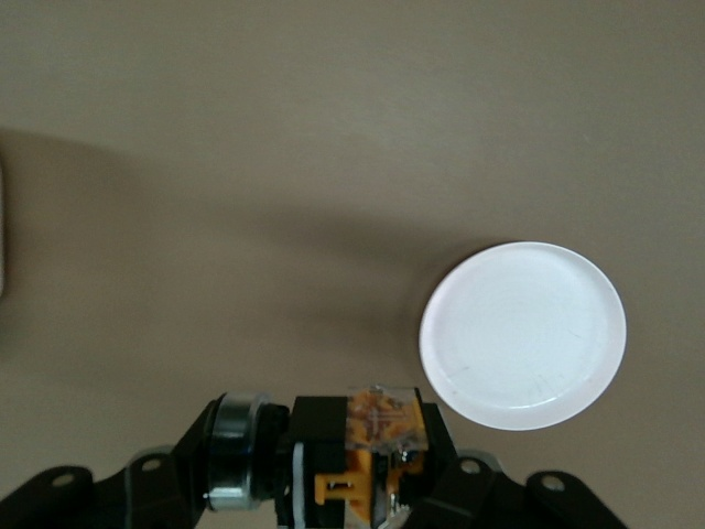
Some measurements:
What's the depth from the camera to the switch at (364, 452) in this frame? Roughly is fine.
In camera coordinates, the switch at (364, 452) has a depth of 117 mm.

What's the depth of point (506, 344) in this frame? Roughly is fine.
In camera coordinates, point (506, 344) has a depth of 408 mm.

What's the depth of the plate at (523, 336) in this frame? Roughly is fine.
In camera coordinates, the plate at (523, 336) has a depth of 405 mm.

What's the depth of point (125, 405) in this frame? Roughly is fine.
In camera coordinates, point (125, 405) has a depth of 459 mm.

